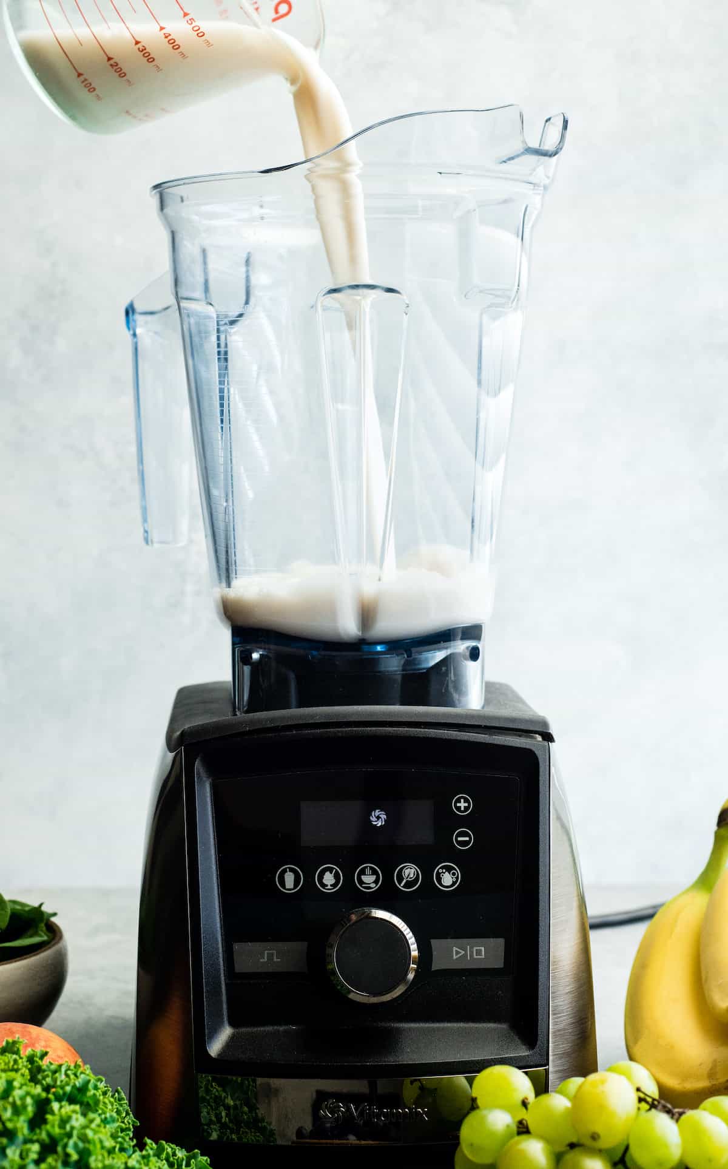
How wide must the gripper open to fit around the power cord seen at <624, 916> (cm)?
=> ~0.9 centimetres.
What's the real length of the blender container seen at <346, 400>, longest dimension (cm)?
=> ~25.7 centimetres.
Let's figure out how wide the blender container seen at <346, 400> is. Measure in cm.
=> ~16.6 centimetres.
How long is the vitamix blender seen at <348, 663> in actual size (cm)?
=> ~42.1 centimetres.
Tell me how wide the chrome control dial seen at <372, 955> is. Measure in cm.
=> ~3.7 centimetres.
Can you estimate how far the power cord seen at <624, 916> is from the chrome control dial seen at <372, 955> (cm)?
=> ~37.2 centimetres.
